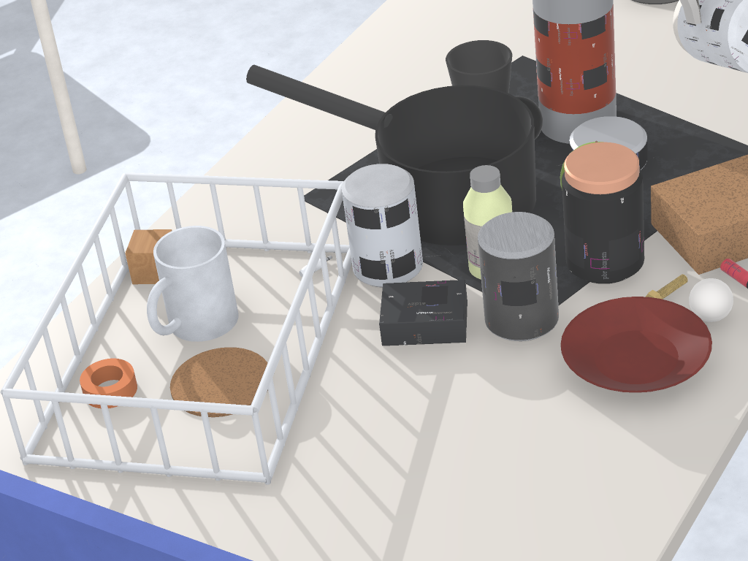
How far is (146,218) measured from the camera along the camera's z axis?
3.559 m

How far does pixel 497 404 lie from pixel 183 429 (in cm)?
30.1

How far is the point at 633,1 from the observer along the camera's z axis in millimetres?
2328

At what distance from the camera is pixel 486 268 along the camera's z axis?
177.9cm

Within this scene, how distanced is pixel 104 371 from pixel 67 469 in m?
0.128

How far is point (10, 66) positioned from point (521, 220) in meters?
2.515

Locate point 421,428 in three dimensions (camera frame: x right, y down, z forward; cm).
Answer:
(4.4, 13.9, 173.6)

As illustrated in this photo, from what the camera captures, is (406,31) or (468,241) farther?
(406,31)

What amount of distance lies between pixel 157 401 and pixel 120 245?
0.339 metres

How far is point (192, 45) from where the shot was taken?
407.2cm

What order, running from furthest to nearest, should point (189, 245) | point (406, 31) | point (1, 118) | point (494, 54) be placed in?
1. point (1, 118)
2. point (406, 31)
3. point (494, 54)
4. point (189, 245)

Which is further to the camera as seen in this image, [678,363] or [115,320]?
[115,320]

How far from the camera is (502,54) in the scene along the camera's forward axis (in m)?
2.119

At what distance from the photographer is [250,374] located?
181.9 centimetres

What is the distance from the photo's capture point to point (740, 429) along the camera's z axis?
170.3 centimetres

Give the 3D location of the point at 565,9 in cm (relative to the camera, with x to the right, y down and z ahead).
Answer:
(20.6, -29.2, 198.1)

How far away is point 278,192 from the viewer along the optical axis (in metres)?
2.073
